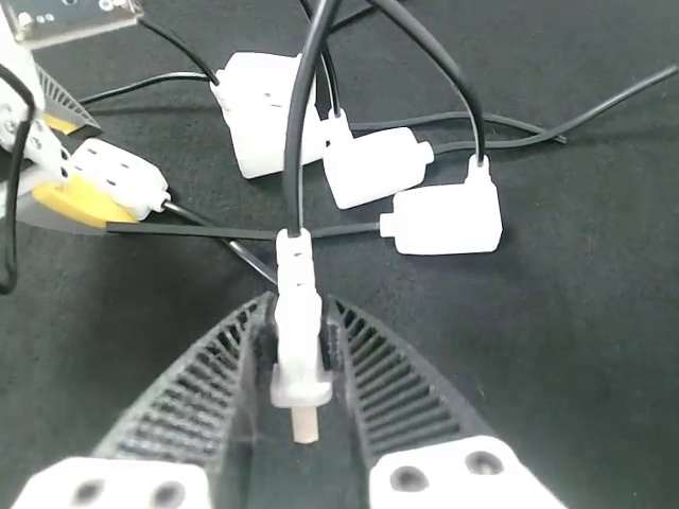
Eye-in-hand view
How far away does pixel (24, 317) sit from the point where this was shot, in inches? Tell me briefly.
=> About 9.7 inches from the camera.
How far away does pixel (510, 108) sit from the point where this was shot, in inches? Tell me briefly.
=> About 10.9 inches from the camera.
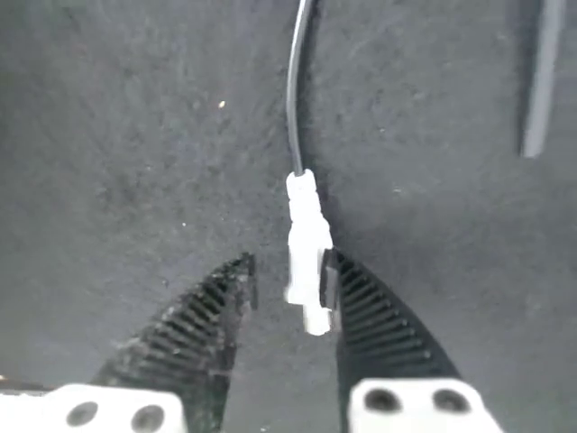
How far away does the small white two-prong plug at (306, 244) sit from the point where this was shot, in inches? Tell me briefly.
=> About 4.9 inches from the camera.
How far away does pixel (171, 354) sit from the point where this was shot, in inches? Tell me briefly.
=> About 3.6 inches from the camera.
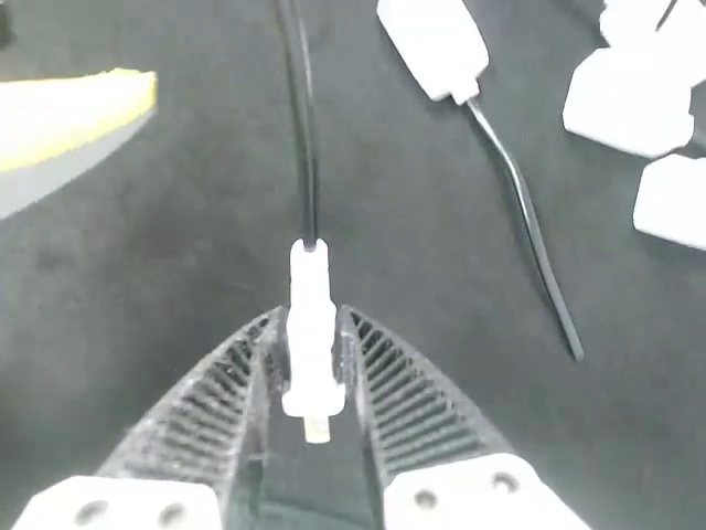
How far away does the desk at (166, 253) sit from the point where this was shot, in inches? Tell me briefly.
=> About 8.8 inches from the camera.
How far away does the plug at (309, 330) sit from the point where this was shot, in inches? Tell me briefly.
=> About 5.0 inches from the camera.
